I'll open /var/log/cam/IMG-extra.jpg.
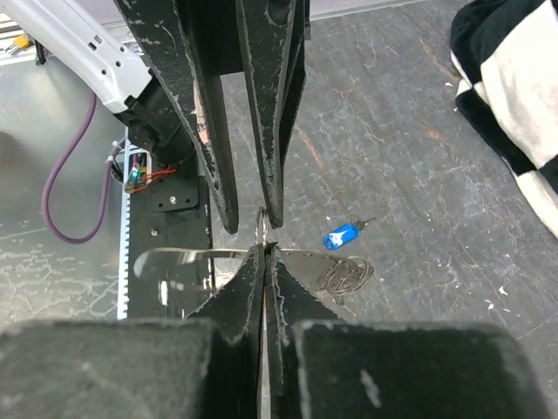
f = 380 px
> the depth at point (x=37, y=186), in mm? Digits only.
570
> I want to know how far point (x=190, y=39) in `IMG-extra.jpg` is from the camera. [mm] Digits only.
126
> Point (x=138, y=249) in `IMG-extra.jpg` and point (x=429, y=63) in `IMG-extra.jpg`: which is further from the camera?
point (x=429, y=63) in `IMG-extra.jpg`
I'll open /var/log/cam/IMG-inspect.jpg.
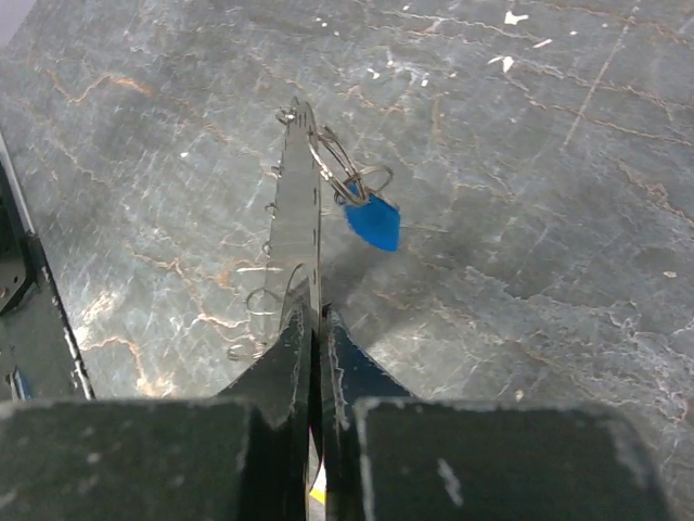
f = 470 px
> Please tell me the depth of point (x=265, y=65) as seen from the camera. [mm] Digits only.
314
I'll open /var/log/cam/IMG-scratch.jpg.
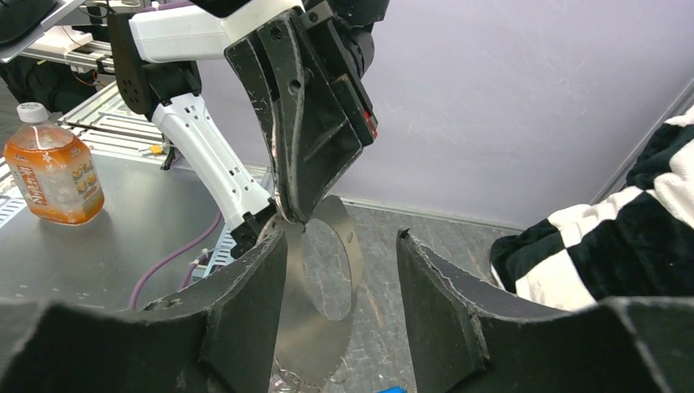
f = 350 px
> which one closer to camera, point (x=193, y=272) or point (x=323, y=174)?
point (x=323, y=174)
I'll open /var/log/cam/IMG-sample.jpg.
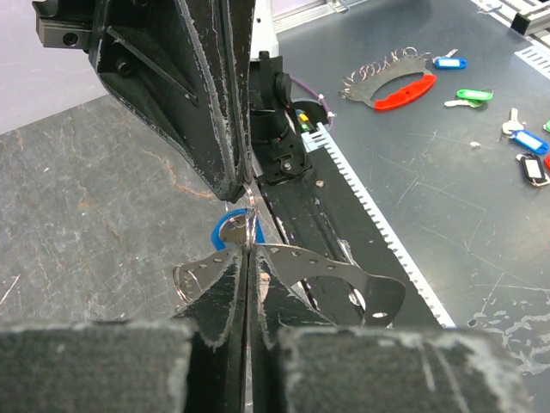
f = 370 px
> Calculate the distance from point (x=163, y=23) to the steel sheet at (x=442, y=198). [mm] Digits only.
440
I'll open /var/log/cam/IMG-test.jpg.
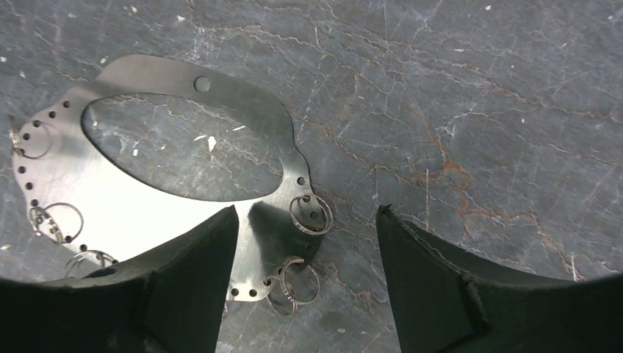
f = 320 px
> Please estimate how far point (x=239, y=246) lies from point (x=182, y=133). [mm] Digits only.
68
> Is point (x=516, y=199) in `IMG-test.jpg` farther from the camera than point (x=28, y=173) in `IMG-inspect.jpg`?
no
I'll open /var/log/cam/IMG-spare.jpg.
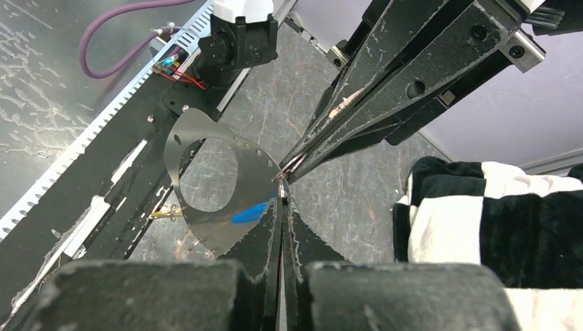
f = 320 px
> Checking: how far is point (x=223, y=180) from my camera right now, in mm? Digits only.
477
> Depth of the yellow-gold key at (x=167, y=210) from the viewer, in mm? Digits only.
423
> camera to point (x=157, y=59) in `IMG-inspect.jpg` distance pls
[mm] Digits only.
375
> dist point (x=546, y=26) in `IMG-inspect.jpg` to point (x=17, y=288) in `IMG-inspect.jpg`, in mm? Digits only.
427
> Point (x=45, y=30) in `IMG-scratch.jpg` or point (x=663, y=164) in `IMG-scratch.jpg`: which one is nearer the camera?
point (x=45, y=30) in `IMG-scratch.jpg`
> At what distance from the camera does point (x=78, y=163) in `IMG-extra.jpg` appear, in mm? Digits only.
580
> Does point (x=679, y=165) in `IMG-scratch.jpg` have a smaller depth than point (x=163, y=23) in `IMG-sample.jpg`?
no
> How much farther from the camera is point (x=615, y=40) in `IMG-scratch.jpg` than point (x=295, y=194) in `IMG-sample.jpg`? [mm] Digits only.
111
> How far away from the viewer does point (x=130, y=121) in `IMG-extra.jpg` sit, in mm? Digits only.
448
